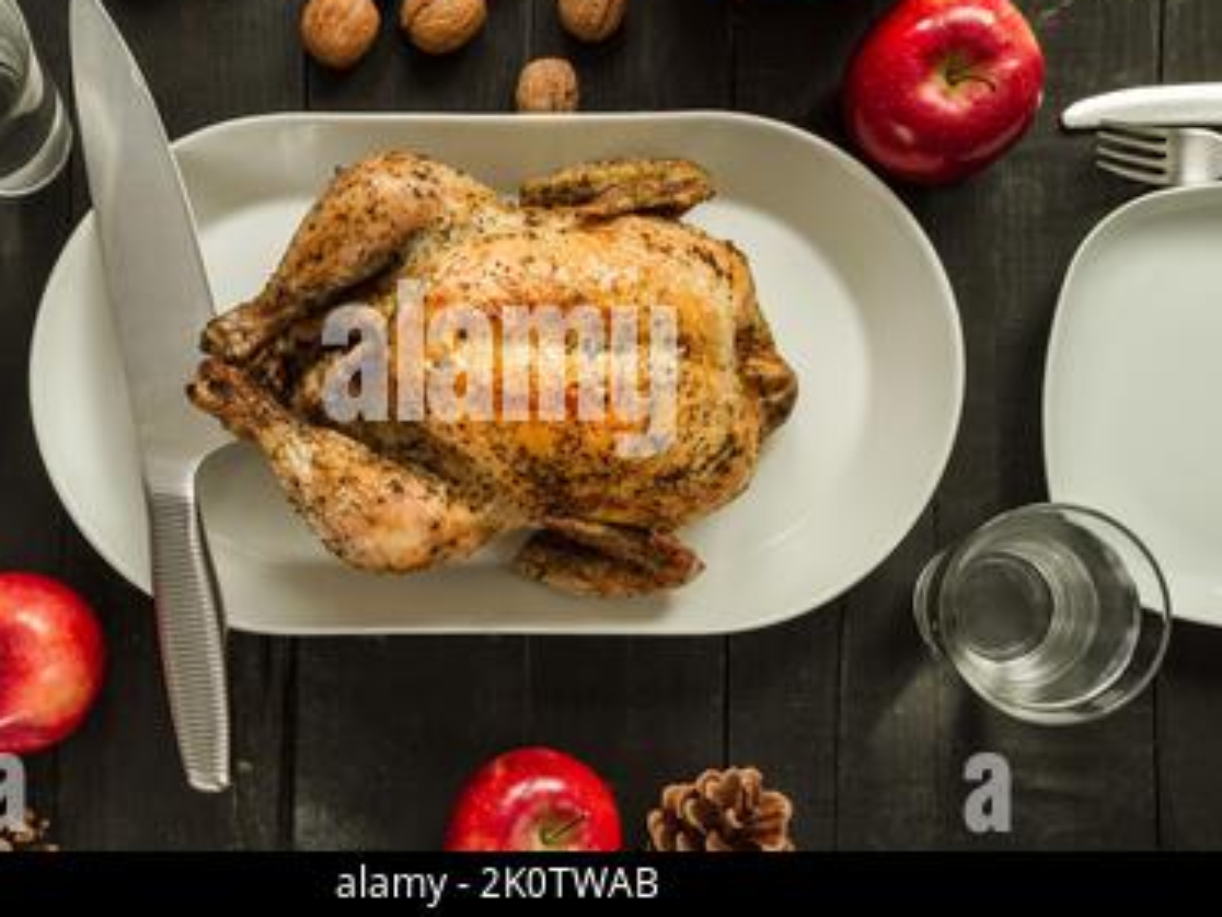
would the red apple at 944,83 be more than 20 cm across
Return JSON.
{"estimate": false}

would the white oval serving platter at 750,547 be more than 10 cm across
Return JSON.
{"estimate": true}

How much distance separates the camera from the chef's knife at 156,366 in cm? Return JSON.
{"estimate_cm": 83.7}

Estimate depth: the red apple at 944,83. In cm, please. Return JSON.
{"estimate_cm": 82.9}

How long is the white oval serving platter at 750,547 please in cm? Return JSON.
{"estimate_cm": 37.2}

If I'm looking through this camera, how far away is the white oval serving platter at 750,547 in cm? Return JSON.
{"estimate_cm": 86.4}

